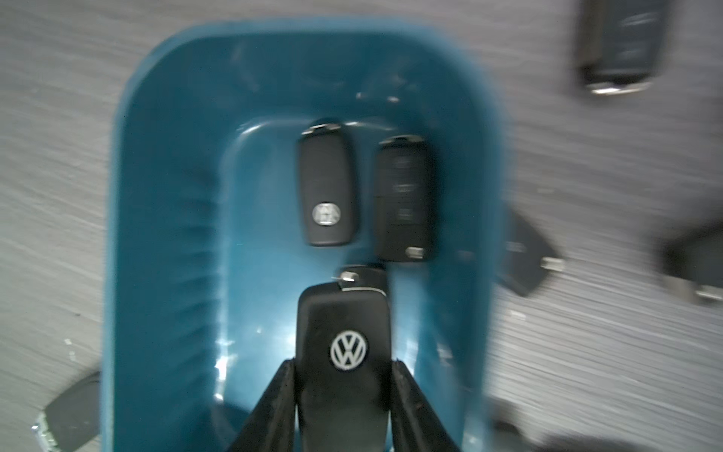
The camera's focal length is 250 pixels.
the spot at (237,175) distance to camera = 165 mm
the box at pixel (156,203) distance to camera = 124 mm
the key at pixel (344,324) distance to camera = 84 mm
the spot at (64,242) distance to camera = 198 mm
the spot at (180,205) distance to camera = 139 mm
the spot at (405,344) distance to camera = 156 mm
